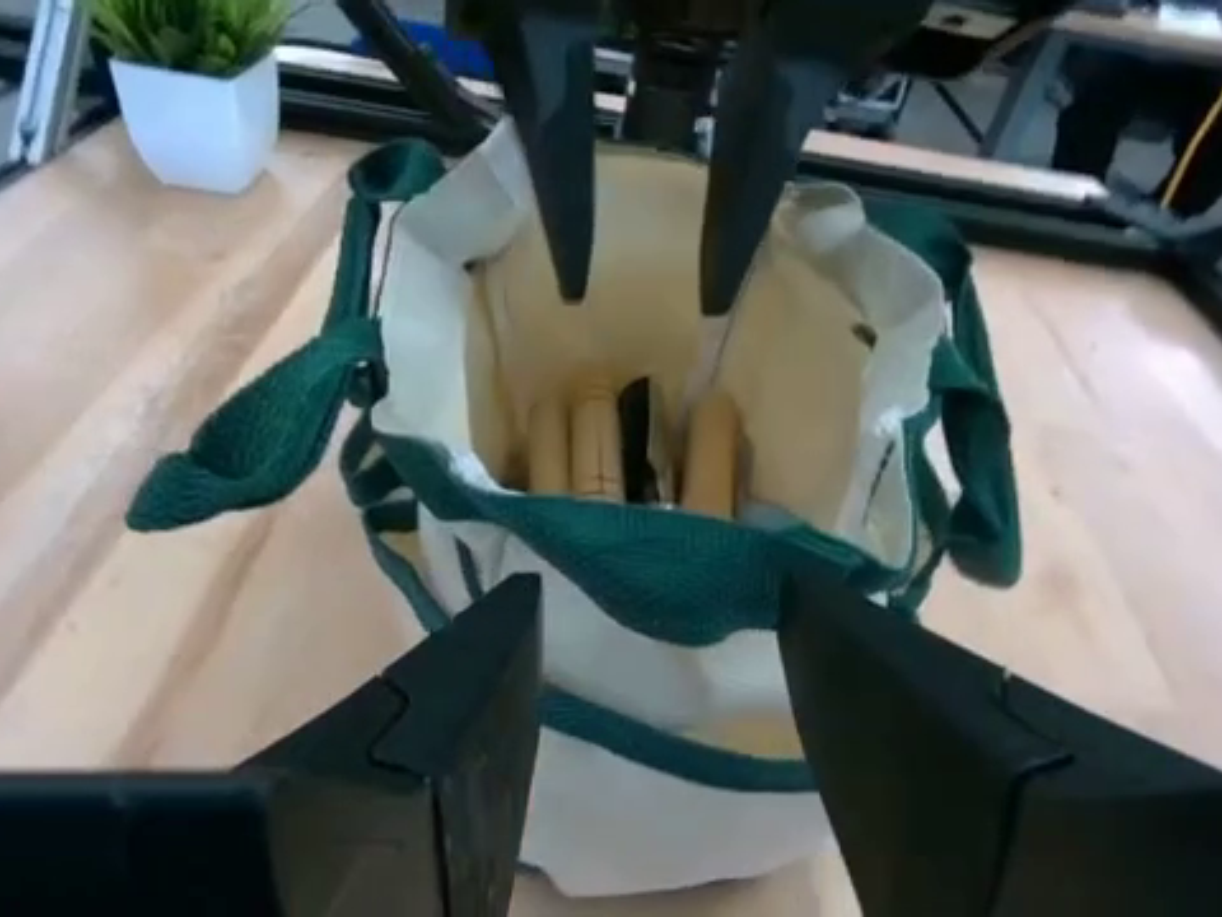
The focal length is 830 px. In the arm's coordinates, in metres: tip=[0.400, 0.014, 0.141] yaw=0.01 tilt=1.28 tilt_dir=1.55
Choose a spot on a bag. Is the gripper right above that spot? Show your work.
Bag: pixel (630, 790)
Where the gripper would land: (658, 606)
Gap right in the picture ≈ 0.004 m
Gap up in the picture ≈ 0.005 m, after correcting for the viewing angle (in raw pixels, the point is below the landing spot)
Picture right, in the arm's axes = (cos(yaw), sin(yaw)) = (cos(0.01), sin(0.01)) = (1.000, 0.010)
Picture up, in the arm's axes = (-sin(yaw), cos(yaw)) = (-0.010, 1.000)
Move = gap right × picture right + gap up × picture up = 0.004 × (1.000, 0.010) + 0.005 × (-0.010, 1.000) = (0.004, 0.005) m
New position = tip + move = (0.400, 0.014) + (0.004, 0.005) = (0.404, 0.019) m
Length of the move = √(0.004² + 0.005²) = 0.006 m
Lined up (within 0.02 m)? 0.006 < 0.02, so yes
